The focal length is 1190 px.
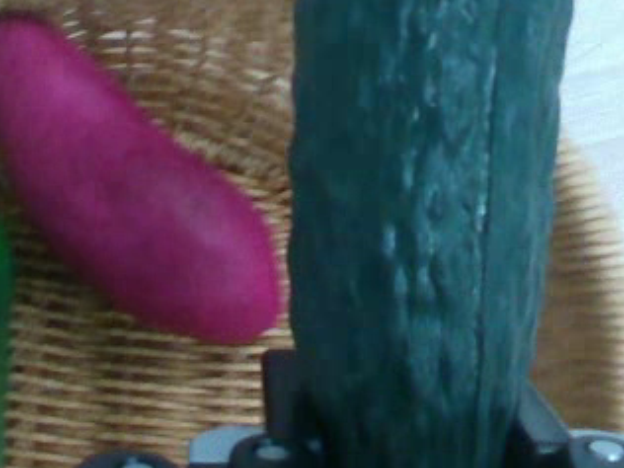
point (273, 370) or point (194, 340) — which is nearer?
point (273, 370)

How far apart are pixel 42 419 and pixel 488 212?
9.13 inches

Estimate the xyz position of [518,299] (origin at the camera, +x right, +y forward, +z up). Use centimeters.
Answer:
(2.5, 14.9, -0.8)

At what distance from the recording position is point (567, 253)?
0.947ft

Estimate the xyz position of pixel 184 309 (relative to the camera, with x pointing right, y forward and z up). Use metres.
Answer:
(-0.034, 0.316, -0.020)

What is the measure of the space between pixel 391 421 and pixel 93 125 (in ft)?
0.627

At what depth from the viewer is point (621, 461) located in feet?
0.455

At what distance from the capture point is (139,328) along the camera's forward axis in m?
0.352

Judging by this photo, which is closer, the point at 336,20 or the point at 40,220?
the point at 336,20

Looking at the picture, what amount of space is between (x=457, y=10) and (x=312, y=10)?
18 millimetres

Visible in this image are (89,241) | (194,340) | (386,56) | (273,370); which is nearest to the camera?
(386,56)

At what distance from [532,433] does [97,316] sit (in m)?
0.222

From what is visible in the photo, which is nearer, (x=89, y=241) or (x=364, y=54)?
(x=364, y=54)

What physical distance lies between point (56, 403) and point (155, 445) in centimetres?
3.2

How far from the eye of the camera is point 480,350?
147 millimetres

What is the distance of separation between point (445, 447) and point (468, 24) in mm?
51

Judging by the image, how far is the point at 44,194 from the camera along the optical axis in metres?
0.317

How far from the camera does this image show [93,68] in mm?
330

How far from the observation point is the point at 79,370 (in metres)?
0.349

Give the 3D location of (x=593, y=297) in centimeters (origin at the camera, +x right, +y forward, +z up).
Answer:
(6.4, 28.4, -1.4)

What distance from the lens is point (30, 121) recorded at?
1.044 ft

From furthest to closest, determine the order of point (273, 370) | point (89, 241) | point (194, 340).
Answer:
point (194, 340)
point (89, 241)
point (273, 370)

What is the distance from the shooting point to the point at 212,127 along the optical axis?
0.358 metres
